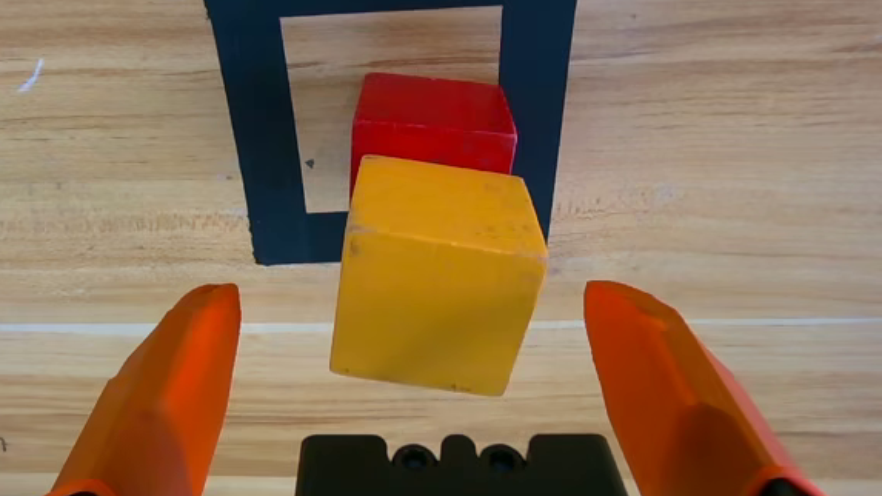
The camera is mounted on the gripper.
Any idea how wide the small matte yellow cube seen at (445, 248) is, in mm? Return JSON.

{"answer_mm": 39}

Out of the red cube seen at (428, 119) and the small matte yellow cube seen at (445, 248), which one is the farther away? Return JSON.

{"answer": "red cube"}

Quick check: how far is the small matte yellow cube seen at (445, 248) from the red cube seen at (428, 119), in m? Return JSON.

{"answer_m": 0.05}

